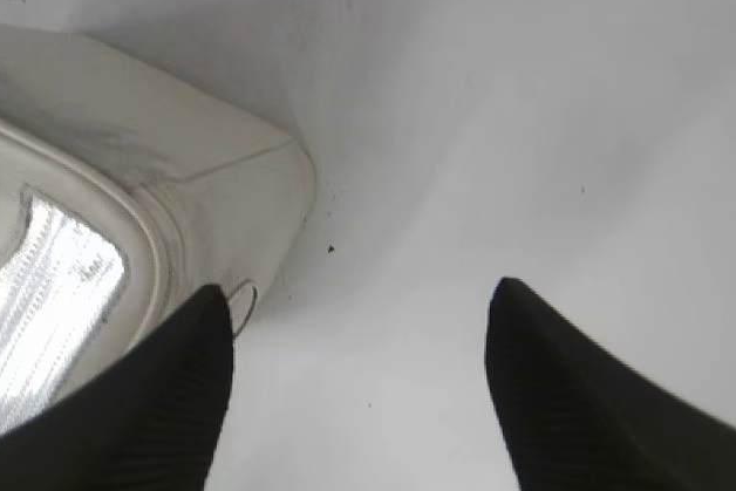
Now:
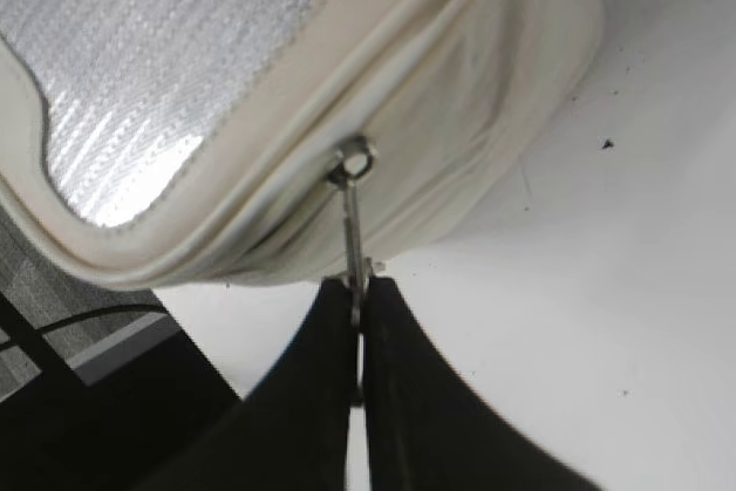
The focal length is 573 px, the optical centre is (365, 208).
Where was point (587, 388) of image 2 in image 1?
[359, 418]
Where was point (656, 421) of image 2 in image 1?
[400, 430]
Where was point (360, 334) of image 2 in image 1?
on the gripper
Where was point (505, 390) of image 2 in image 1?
[312, 428]
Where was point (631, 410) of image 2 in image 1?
[385, 427]
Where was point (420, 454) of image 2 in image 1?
on the gripper
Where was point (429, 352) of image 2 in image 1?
on the gripper
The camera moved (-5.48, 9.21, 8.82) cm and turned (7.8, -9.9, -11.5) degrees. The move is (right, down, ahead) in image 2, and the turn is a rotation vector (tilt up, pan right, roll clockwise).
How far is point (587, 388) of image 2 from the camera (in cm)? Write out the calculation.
Same point in image 1: (359, 418)
Lens distortion: small
With the camera's turn undone = (359, 418) rotated by (-7.8, 9.9, 11.5) degrees = (408, 518)
Parallax in x = 408 − 587 = -179 px
Pixels from centre = 408 − 365 = 43 px
Depth = (focal length × move right − pixels from centre × move ahead) ÷ parallax = (573 × (-5.48) − 43 × 8.82) ÷ (-179) = (-3140.04 − 379.26) ÷ (-179) = -3519.3 ÷ (-179) = 19.7 cm
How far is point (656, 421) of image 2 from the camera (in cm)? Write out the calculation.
Same point in image 1: (400, 430)
Lens distortion: small
With the camera's turn undone = (400, 430) rotated by (-7.8, 9.9, 11.5) degrees = (449, 544)
Parallax in x = 449 − 656 = -207 px
Pixels from centre = 449 − 365 = 84 px
Depth = (focal length × move right − pixels from centre × move ahead) ÷ parallax = (573 × (-5.48) − 84 × 8.82) ÷ (-207) = (-3140.04 − 740.88) ÷ (-207) = -3880.92 ÷ (-207) = 18.7 cm
